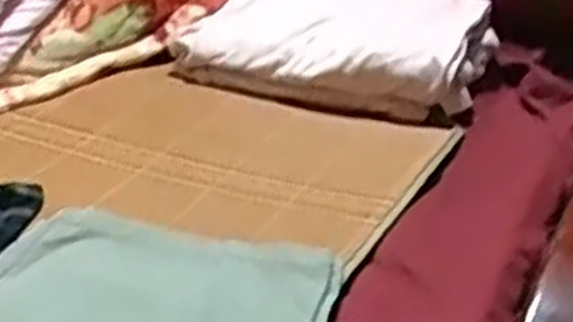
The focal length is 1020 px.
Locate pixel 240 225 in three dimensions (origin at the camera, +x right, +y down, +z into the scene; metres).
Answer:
(-0.036, 0.051, 0.796)

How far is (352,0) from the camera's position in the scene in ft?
3.32

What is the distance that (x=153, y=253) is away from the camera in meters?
0.71

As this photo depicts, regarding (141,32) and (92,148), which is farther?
(141,32)

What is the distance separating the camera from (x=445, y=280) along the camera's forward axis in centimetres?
74.0

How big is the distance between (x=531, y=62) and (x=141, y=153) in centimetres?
41.5

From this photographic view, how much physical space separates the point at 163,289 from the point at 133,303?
0.02m

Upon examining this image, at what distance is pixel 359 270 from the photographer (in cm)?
70.4

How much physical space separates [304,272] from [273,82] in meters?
0.33

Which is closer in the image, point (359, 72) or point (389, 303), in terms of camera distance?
point (389, 303)

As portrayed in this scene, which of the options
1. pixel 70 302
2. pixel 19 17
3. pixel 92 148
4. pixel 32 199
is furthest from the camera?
pixel 19 17

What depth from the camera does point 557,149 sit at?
940mm

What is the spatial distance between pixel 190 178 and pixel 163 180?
23 mm

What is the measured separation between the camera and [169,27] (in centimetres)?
104.9

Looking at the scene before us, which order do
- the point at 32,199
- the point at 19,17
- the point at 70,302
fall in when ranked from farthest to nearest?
the point at 19,17
the point at 32,199
the point at 70,302

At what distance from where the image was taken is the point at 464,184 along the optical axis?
2.834ft

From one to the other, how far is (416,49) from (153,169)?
27.2 cm

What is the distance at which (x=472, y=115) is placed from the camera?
3.156 ft

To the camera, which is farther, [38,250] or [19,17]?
[19,17]

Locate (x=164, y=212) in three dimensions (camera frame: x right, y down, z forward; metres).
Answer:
(-0.099, 0.041, 0.820)

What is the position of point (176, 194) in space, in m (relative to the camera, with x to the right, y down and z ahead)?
(-0.090, 0.027, 0.833)

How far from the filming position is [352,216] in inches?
30.61

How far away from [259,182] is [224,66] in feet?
0.66
